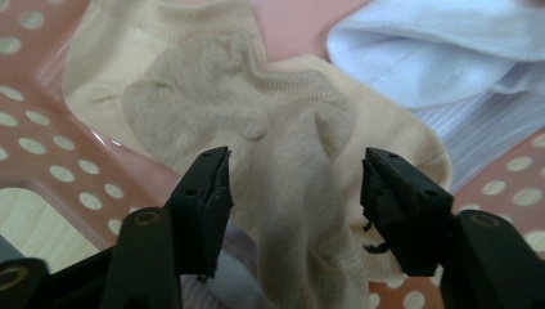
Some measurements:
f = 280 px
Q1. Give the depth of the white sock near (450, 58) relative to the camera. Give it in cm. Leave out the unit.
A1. 11.5

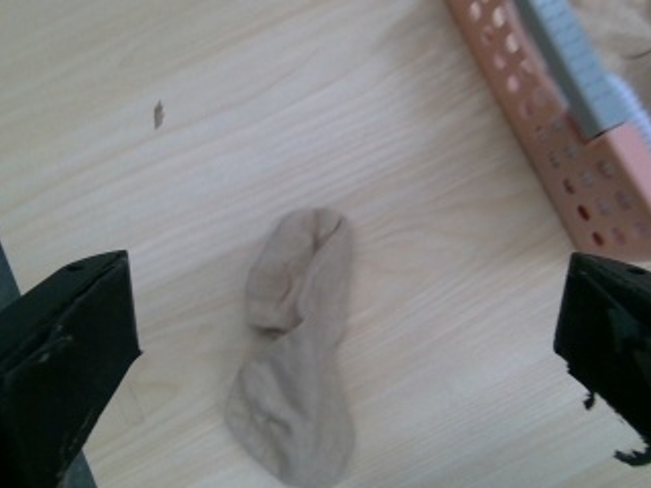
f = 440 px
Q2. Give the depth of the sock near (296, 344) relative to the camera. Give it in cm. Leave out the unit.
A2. 23.7

